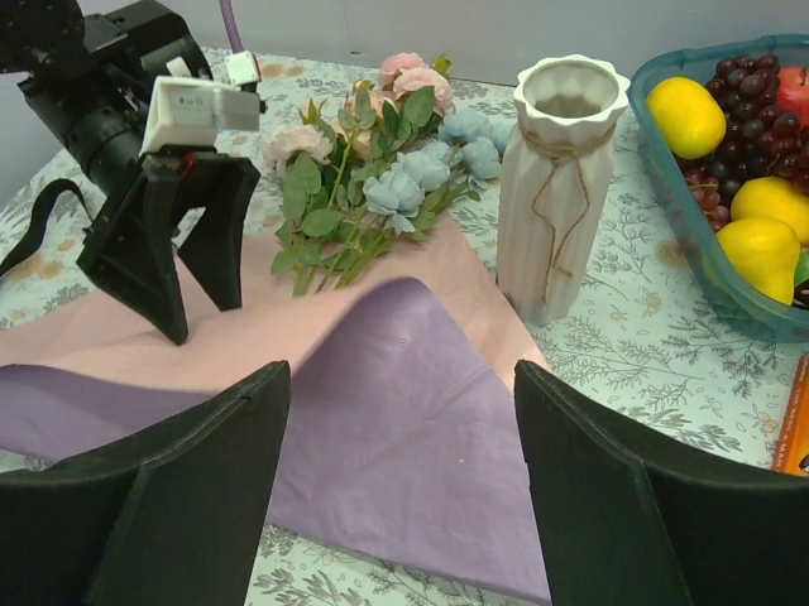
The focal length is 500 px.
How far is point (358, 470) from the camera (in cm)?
40.9
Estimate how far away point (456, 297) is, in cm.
50.8
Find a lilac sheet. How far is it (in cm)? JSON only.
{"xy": [402, 470], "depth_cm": 39.5}
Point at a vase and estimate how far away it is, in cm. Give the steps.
Location: (571, 100)
Opposite edges: (501, 177), (604, 200)
Size in pixels = √((604 - 501)² + (200 - 177)²) = 106 px
Actual size ≈ 7.4 cm
Depth = focal length × actual size / size in pixels = 500 × 7.4 / 106 = 34.9 cm
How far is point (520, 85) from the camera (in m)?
0.316
